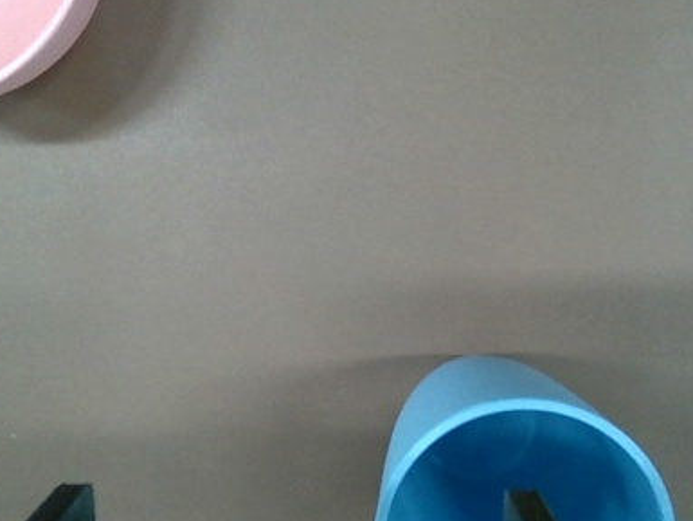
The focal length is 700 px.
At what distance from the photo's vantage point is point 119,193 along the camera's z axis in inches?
11.36

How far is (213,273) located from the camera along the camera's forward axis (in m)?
0.290

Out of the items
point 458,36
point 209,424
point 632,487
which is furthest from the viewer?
point 209,424

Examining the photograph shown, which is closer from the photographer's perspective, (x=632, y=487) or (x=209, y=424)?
(x=632, y=487)

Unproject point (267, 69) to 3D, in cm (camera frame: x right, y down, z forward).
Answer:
(-3.2, -7.7, 28.0)

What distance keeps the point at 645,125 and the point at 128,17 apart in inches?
8.35

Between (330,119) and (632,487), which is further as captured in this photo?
(330,119)

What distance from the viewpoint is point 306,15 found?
0.277m

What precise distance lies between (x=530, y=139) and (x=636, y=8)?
6.5cm

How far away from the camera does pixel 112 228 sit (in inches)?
11.42

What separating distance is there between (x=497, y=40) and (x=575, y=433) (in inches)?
6.03

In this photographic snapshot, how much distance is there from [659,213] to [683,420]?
86mm

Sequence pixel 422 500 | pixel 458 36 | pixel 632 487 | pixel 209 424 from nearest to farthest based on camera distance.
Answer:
pixel 632 487
pixel 422 500
pixel 458 36
pixel 209 424

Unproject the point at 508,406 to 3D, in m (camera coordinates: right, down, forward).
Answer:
(0.042, 0.038, 0.181)

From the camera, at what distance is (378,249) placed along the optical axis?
0.934 ft

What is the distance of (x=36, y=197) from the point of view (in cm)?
29.1

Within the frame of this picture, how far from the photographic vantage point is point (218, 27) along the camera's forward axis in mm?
279

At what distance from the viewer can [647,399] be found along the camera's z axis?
0.934 feet

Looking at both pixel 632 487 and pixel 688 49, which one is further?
pixel 688 49

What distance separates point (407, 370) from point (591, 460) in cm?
8.2

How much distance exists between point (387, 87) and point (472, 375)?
0.119 metres

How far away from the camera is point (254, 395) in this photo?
0.294m

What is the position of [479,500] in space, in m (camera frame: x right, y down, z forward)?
(0.052, 0.094, 0.274)
